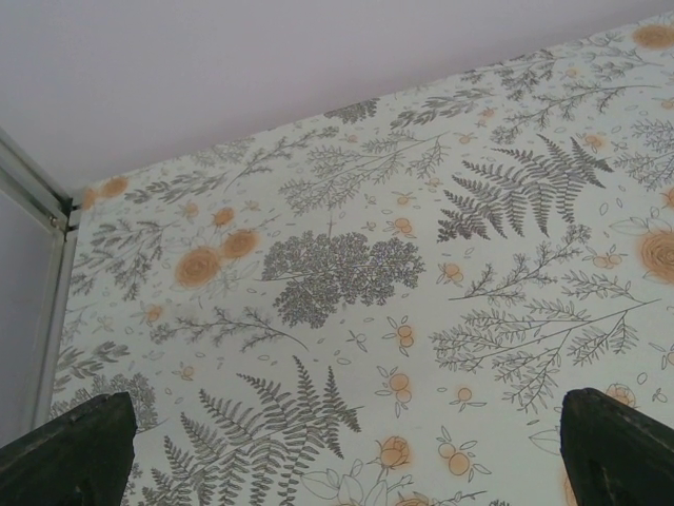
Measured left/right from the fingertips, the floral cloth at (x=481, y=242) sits 107 mm to the right.
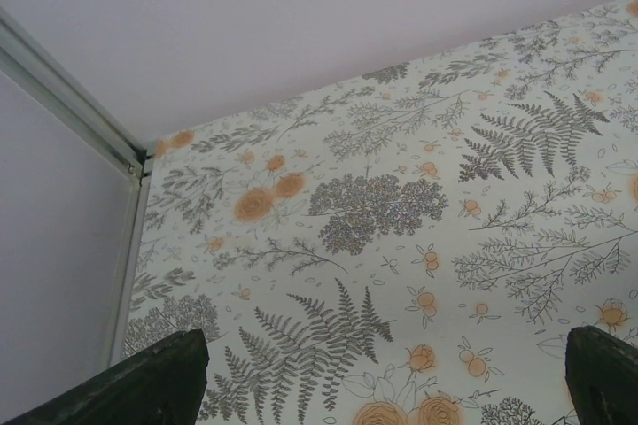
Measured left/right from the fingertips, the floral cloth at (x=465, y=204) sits 73 mm to the right.
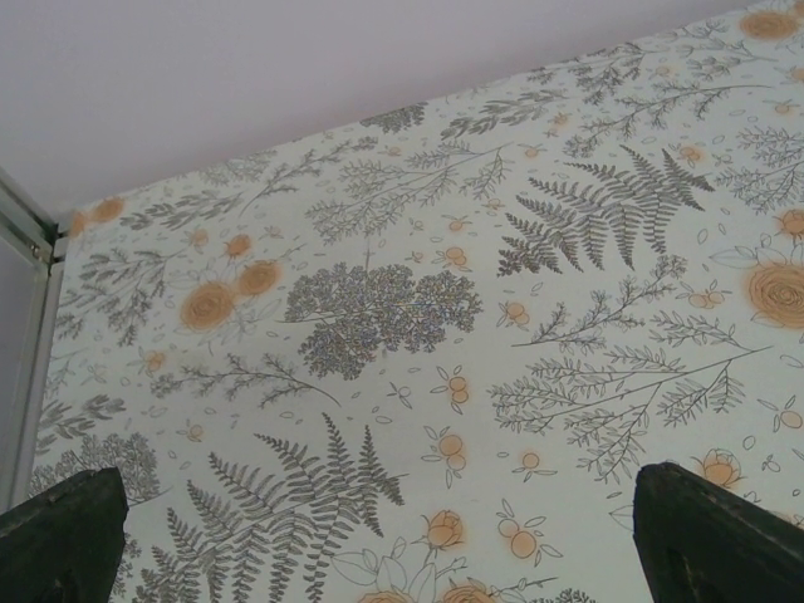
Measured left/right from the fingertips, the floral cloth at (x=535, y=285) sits 102 mm to the right.
